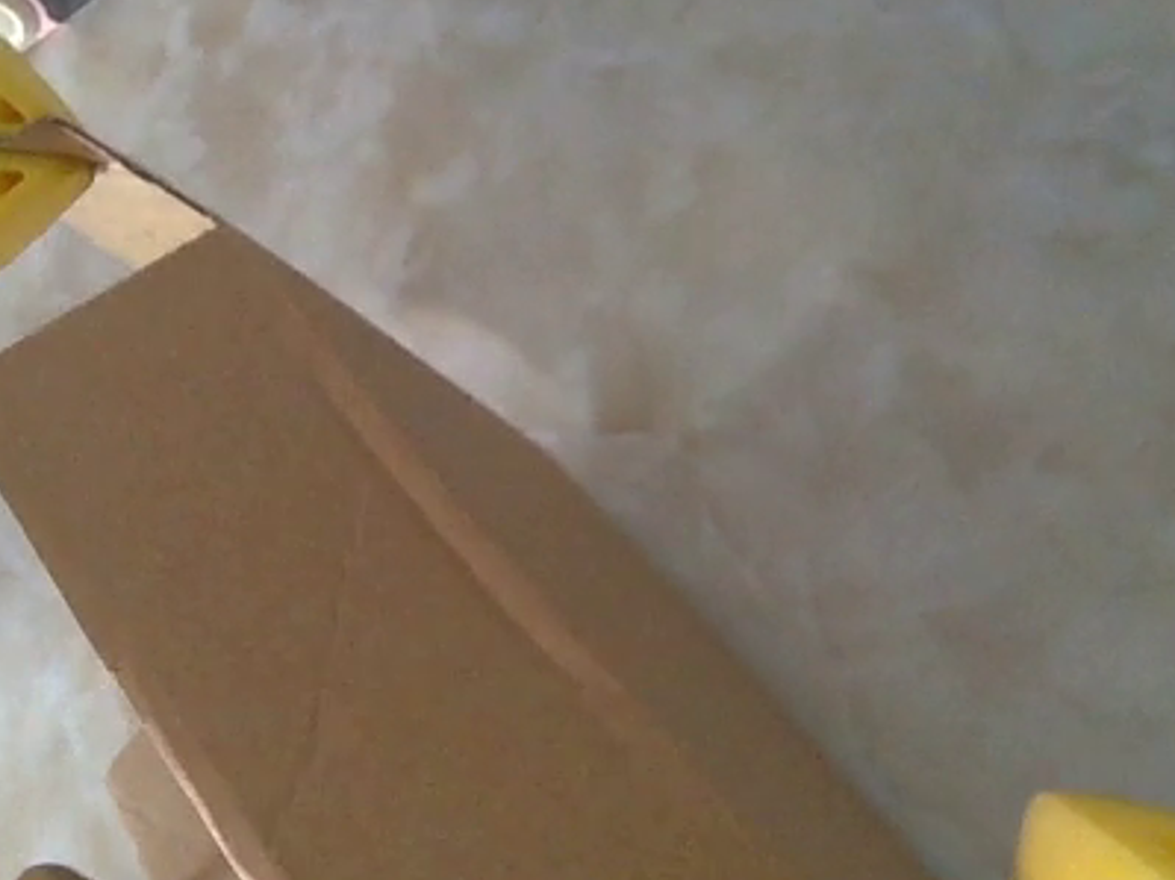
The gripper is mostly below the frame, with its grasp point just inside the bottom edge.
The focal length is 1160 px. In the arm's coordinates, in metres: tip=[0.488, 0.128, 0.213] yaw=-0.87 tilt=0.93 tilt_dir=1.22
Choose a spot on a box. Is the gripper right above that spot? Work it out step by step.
Box: at (549, 869)
Where the gripper would land: (720, 839)
Error right in the image ≈ -0.017 m
Error up in the image ≈ -0.004 m
Image right, in the arm's axes = (cos(yaw), sin(yaw)) = (cos(-0.87), sin(-0.87)) = (0.645, -0.764)
Image up, in the arm's axes = (-sin(yaw), cos(yaw)) = (0.764, 0.645)
Move = error right × image right + error up × image up = -0.017 × (0.645, -0.764) + (-0.004) × (0.764, 0.645) = (-0.014, 0.010) m
Goal = tip + move = (0.488, 0.128) + (-0.014, 0.010) = (0.474, 0.138) m
Length of the move = √((-0.014)² + 0.010²) = 0.017 m
Lined up (within 0.02 m)? 0.017 < 0.02, so yes
